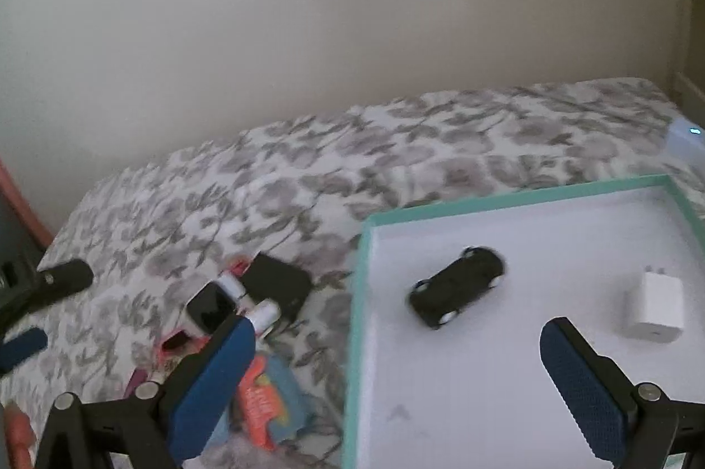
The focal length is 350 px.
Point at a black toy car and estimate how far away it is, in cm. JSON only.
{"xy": [439, 298], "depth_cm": 22.8}
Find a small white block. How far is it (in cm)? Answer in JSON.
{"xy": [654, 306], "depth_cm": 17.6}
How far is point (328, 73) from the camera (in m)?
0.512
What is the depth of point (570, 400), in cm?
7.9
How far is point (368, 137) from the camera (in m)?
0.437
